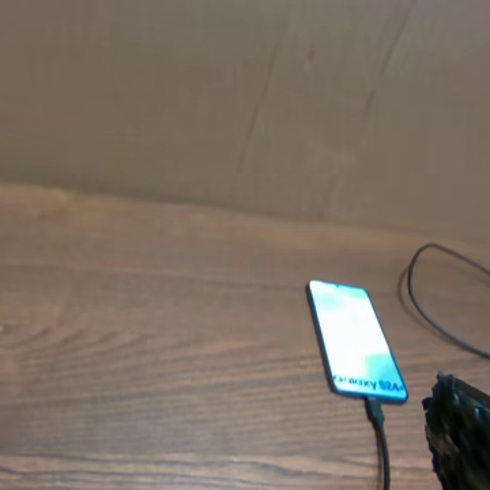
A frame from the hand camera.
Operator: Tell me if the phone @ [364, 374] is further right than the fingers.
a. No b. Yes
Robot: b
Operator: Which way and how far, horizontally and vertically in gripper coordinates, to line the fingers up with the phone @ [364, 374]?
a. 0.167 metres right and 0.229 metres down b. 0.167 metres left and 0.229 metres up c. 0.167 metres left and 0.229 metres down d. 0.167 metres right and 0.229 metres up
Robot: a
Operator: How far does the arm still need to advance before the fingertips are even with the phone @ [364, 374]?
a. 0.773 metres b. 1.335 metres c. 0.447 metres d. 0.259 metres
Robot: d
